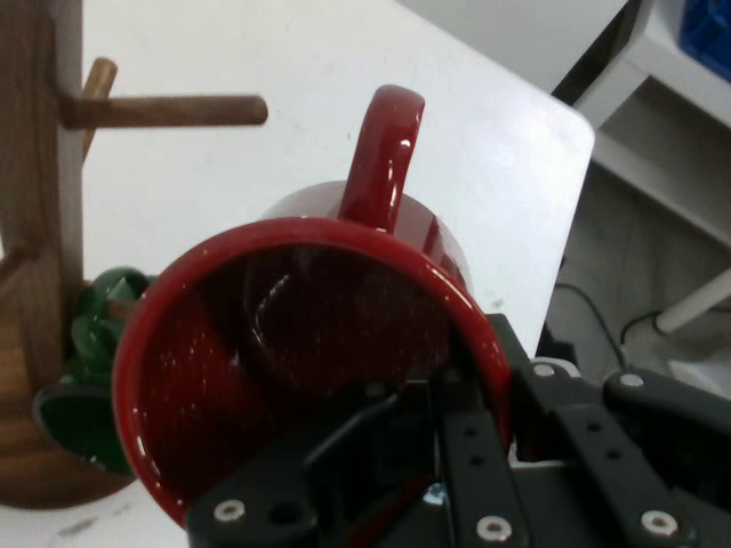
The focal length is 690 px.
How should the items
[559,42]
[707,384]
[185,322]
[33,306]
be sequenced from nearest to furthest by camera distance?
[185,322] → [33,306] → [559,42] → [707,384]

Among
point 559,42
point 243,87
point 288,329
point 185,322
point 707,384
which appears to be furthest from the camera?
point 707,384

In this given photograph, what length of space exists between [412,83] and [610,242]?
101.0cm

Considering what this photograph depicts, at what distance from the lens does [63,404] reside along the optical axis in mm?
319

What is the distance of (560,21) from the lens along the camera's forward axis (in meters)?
1.091

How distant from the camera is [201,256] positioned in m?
0.154

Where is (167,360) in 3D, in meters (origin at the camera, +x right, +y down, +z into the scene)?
(-0.053, 0.023, 0.185)

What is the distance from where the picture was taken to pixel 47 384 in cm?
34.9

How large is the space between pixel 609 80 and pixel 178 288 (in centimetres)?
113.1

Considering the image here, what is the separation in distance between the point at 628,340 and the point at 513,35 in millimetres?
660

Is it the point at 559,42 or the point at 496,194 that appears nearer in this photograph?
the point at 496,194

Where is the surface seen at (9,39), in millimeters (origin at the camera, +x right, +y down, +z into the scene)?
(-92, -61, 180)

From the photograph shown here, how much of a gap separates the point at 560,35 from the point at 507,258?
2.160ft

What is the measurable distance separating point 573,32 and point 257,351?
1.035 metres

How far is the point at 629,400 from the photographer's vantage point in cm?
13.9

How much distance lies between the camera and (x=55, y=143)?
215 millimetres

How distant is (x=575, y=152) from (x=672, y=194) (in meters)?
0.740

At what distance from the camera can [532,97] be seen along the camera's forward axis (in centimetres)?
71.9

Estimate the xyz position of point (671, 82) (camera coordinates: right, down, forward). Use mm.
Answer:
(488, -306, 1117)

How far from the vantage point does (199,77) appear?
568 millimetres

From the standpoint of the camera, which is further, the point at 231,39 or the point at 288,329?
the point at 231,39

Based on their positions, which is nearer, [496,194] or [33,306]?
[33,306]

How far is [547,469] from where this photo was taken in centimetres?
11.9
